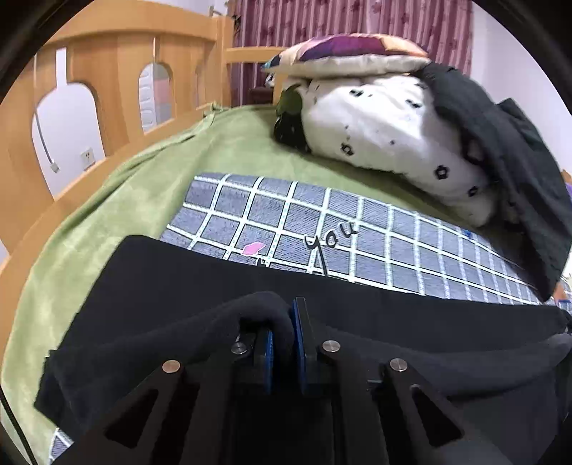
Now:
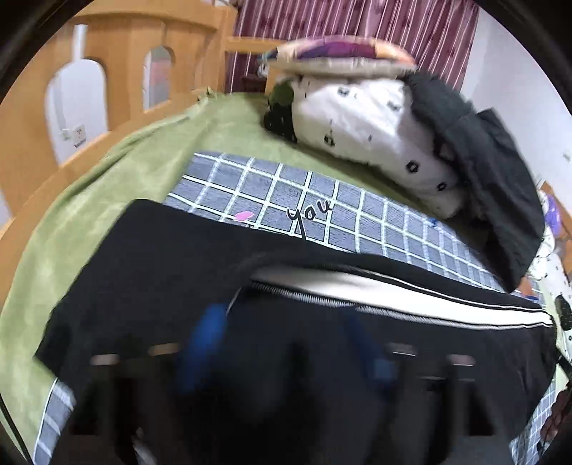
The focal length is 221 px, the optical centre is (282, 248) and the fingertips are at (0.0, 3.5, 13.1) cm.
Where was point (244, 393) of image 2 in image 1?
out of view
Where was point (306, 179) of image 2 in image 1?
[325, 198]
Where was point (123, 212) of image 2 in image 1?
[114, 252]
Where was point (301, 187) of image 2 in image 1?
[319, 208]
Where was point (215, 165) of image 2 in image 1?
[218, 189]
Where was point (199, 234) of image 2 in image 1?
[198, 276]
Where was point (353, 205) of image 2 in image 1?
[380, 225]
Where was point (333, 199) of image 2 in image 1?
[358, 219]
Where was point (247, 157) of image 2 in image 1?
[254, 177]
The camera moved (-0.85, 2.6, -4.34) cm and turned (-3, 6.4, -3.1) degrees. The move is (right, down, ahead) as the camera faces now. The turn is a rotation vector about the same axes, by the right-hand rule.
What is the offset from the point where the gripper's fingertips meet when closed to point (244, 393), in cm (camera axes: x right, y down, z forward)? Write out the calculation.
Same point in image 1: out of view, so can't triangulate
Estimated depth: about 12.2 cm
Right of the camera: about -2.5 cm
Down from the camera: about 9.6 cm
From the fingertips = (right, down, depth) - fingertips = (-2.5, 9.6, 12.2) - (0.0, 3.5, 13.1) = (-2.5, 6.1, -0.9) cm
Between the fingers? no
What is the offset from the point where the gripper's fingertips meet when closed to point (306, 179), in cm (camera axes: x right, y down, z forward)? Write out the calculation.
Same point in image 1: (325, 198)
Lens distortion: small
Corrected for the turn = (325, 198) rotated by (3, -6.4, 3.1) degrees = (303, 188)
Disparity in y = 188 - 179 = 9 px, too small to triangulate
Estimated depth: about 30.5 cm
Right of the camera: about 3.5 cm
Down from the camera: about -9.8 cm
From the fingertips = (right, down, depth) - fingertips = (3.5, -9.8, 30.5) - (0.0, 3.5, 13.1) = (3.5, -13.3, 17.4) cm
Between the fingers? no
